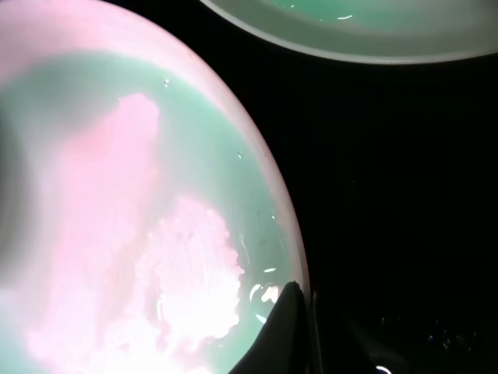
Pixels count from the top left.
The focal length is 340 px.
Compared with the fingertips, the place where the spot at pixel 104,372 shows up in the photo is lower.
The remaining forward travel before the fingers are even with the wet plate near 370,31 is 4cm.
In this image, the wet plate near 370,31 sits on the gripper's right.
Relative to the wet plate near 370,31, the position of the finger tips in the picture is lower.
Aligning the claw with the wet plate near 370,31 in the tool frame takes 2cm to the right and 7cm up.
